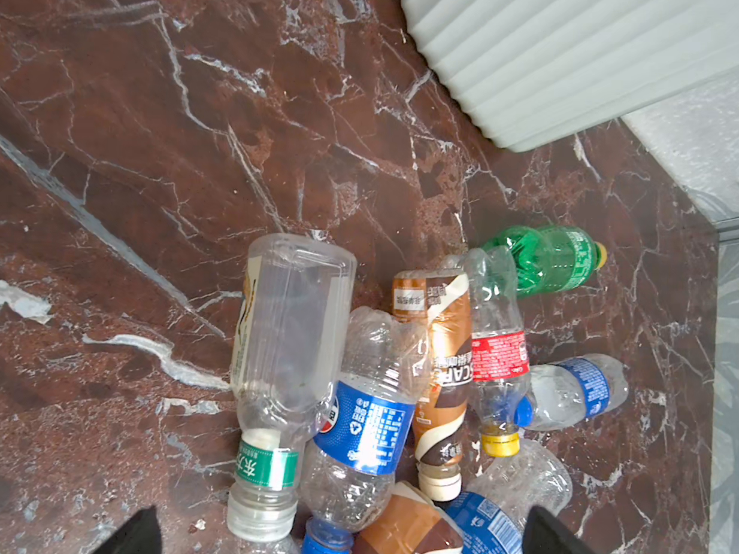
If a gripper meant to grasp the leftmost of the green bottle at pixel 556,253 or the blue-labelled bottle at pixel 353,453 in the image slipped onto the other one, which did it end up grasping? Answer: the green bottle
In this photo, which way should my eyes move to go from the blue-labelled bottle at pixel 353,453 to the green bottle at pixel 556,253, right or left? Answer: right
